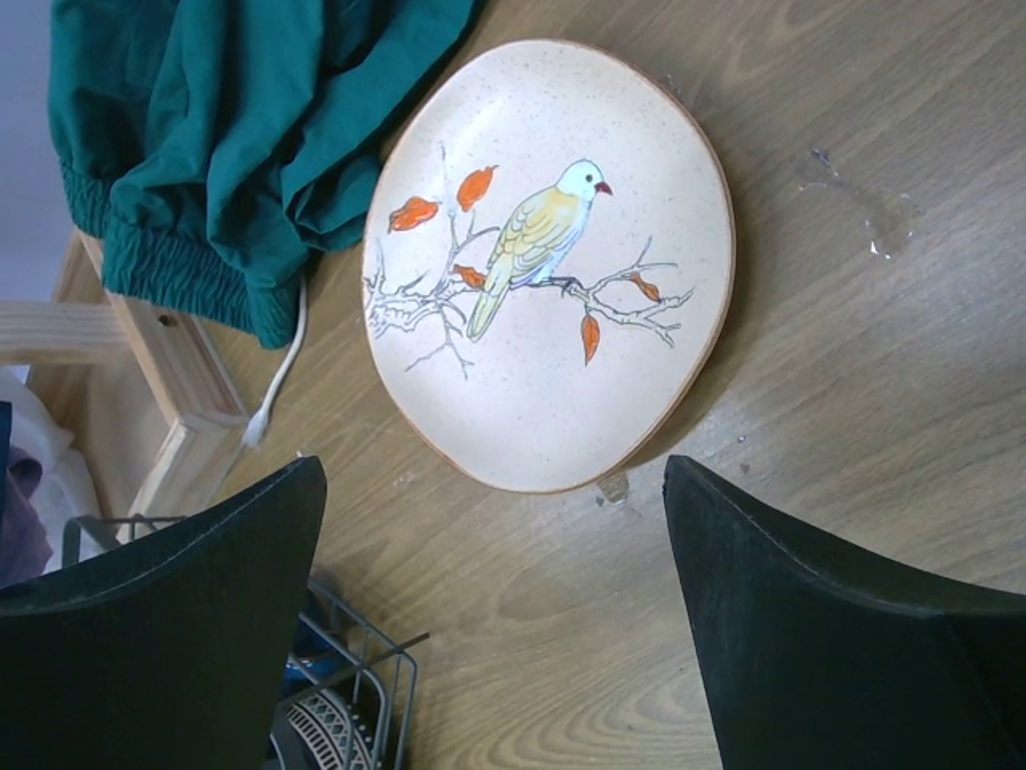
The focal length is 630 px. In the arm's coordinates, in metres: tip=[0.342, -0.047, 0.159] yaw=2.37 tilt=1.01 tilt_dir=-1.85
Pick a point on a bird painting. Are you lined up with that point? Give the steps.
Bird painting: at (539, 233)
Spot straight below the gripper: (710, 425)
Error right in the picture ≈ -0.077 m
Error up in the picture ≈ 0.089 m
Picture right, in the arm's axes = (cos(yaw), sin(yaw)) = (cos(2.37), sin(2.37)) = (-0.717, 0.697)
Picture up, in the arm's axes = (-sin(yaw), cos(yaw)) = (-0.697, -0.717)
Move = error right · picture right + error up · picture up = -0.077 · (-0.717, 0.697) + 0.089 · (-0.697, -0.717) = (-0.007, -0.117) m
Target = tip + move = (0.342, -0.047) + (-0.007, -0.117) = (0.335, -0.164) m
Length of the move = √((-0.007)² + (-0.117)²) = 0.117 m
Lined up (within 0.02 m)? 0.117 ≥ 0.02, so no
